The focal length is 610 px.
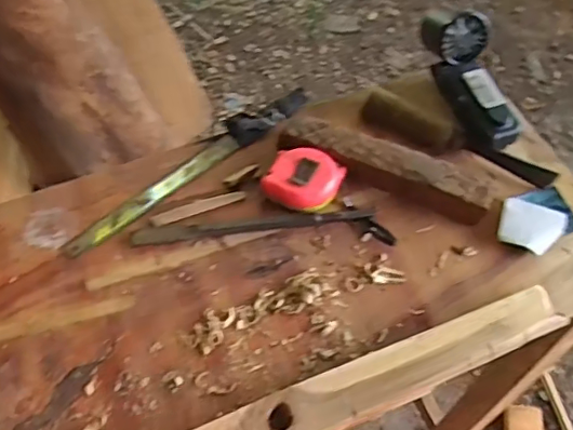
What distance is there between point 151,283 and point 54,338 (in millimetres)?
95

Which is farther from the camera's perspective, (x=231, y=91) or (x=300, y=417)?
(x=231, y=91)

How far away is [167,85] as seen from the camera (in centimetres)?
150.8

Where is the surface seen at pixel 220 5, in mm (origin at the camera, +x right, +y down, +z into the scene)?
(-241, -760, 2225)

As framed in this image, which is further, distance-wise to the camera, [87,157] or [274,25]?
[274,25]

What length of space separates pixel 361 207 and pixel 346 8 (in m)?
1.745

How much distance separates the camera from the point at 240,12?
2206 mm

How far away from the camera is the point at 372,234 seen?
1.958 feet

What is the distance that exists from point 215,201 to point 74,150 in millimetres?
880

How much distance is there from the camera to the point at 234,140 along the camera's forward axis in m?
0.662

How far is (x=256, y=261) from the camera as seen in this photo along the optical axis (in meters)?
0.579

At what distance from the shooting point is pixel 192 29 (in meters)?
2.137

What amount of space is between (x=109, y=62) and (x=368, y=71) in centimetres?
100.5

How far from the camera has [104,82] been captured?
4.196 ft

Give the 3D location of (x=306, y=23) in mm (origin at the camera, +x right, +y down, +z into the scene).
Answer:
(70, -673, 2149)

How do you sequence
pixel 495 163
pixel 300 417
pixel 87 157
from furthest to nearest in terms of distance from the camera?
pixel 87 157
pixel 495 163
pixel 300 417

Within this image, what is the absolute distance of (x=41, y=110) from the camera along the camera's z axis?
1297 millimetres

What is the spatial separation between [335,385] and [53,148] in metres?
1.103

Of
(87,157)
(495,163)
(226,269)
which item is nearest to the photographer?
(226,269)

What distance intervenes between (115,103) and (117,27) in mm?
191

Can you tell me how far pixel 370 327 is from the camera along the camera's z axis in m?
0.546

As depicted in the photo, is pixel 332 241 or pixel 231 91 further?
pixel 231 91

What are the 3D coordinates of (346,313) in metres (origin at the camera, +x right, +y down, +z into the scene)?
(0.054, 0.089, 0.553)
